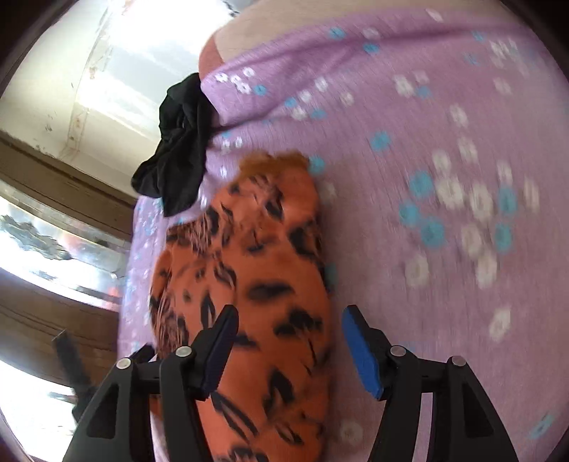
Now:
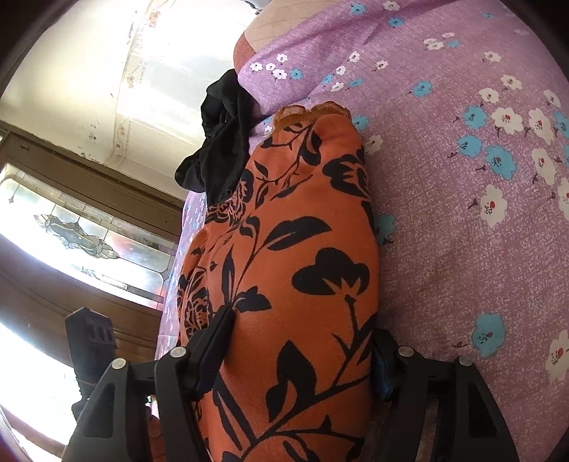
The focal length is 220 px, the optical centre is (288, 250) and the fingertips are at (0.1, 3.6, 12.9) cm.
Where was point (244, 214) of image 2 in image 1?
[209, 247]
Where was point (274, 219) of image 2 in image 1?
[247, 274]
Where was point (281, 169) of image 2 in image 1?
[246, 217]
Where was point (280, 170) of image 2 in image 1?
[245, 218]
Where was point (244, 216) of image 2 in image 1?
[211, 251]
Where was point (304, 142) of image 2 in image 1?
[268, 198]
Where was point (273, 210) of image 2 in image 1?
[245, 265]
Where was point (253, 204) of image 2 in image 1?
[219, 242]
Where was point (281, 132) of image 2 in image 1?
[247, 181]
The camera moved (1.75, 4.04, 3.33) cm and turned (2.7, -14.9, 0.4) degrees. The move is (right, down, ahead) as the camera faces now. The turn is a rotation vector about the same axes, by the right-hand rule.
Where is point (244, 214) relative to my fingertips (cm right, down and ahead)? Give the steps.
Match in image 1: (209, 247)
Lens distortion: small
Without the rotation = (209, 247) rotated by (-2.7, 14.9, -0.4) degrees = (269, 258)
Disparity in y = 258 − 214 = 44 px
Pixels from centre = 258 − 250 = 8 px
Depth = (focal length × move down − pixels from centre × move ahead) ÷ disparity = (220 × 4.04 − 8 × 3.33) ÷ 44 = (888.8 − 26.64) ÷ 44 = 862.16 ÷ 44 = 19.6 cm
Right of the camera = (x − centre x) × depth ÷ focal length = (244 − 288) × 19.6 ÷ 220 = -3.9 cm
Down from the camera = (y − centre y) × depth ÷ focal length = (214 − 250) × 19.6 ÷ 220 = -3.2 cm
Offset = (right, down, depth) − fingertips = (-3.9, -3.2, 19.6) − (0.1, 3.6, 12.9) = (-4.0, -6.8, 6.7) cm
Would closing now pinch that exact spot? no
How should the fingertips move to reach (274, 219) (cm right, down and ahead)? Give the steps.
Match in image 1: (247, 274)
Lens distortion: small
Without the rotation = (247, 274) rotated by (-2.7, 14.9, -0.4) degrees = (305, 284)
Disparity in y = 284 − 219 = 65 px
Pixels from centre = 284 − 250 = 34 px
Depth = (focal length × move down − pixels from centre × move ahead) ÷ disparity = (220 × 4.04 − 34 × 3.33) ÷ 65 = (888.8 − 113.22) ÷ 65 = 775.58 ÷ 65 = 11.9 cm
Right of the camera = (x − centre x) × depth ÷ focal length = (274 − 288) × 11.9 ÷ 220 = -0.8 cm
Down from the camera = (y − centre y) × depth ÷ focal length = (219 − 250) × 11.9 ÷ 220 = -1.7 cm
Offset = (right, down, depth) − fingertips = (-0.8, -1.7, 11.9) − (0.1, 3.6, 12.9) = (-0.9, -5.3, -1.0) cm
Would closing now pinch that exact spot? no
